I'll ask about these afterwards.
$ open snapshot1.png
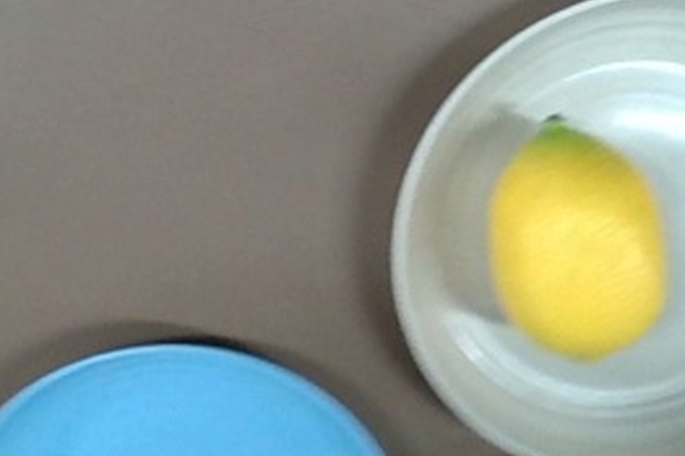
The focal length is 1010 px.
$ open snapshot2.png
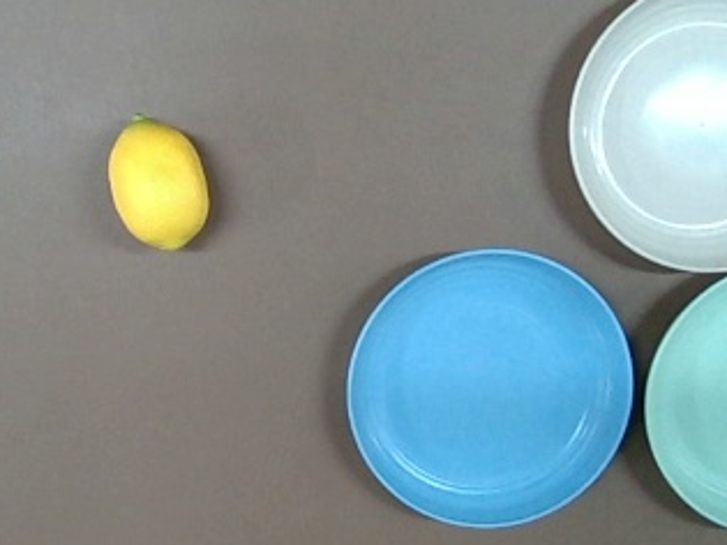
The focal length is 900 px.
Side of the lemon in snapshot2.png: left.
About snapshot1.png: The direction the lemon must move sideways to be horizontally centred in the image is left.
